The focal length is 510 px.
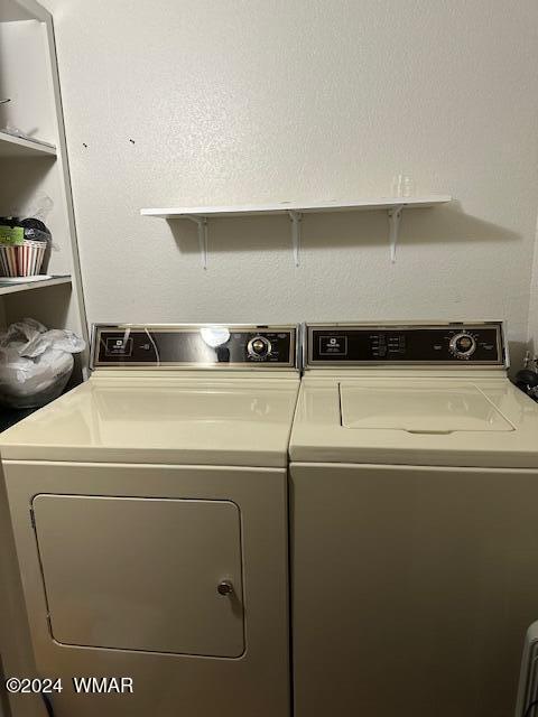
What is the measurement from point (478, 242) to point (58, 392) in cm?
152

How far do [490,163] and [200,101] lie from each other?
3.27 ft

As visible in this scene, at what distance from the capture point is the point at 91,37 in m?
1.77

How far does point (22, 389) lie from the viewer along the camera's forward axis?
1617mm

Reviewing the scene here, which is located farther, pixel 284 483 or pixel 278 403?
pixel 278 403

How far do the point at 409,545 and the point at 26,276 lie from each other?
4.90 feet

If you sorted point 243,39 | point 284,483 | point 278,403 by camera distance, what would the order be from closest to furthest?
point 284,483
point 278,403
point 243,39

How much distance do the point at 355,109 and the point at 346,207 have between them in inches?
13.9

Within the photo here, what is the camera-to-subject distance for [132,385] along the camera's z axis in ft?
5.53

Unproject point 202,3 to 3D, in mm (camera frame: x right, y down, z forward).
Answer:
(-221, -1178, 1708)

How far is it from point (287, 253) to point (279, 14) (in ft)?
2.52

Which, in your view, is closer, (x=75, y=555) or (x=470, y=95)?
(x=75, y=555)

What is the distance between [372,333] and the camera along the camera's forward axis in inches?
66.9

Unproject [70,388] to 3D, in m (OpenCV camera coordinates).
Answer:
(-0.75, 0.11, 1.94)

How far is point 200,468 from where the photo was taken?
1.17m

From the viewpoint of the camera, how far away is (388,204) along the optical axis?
1.59 meters

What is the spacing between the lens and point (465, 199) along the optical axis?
5.64 feet

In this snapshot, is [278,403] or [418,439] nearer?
[418,439]

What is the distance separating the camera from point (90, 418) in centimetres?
139

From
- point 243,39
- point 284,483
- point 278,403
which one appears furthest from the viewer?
point 243,39

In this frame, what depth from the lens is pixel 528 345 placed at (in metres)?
1.78

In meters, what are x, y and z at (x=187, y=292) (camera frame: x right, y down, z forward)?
(-0.30, -0.25, 1.92)

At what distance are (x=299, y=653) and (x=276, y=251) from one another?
126 centimetres
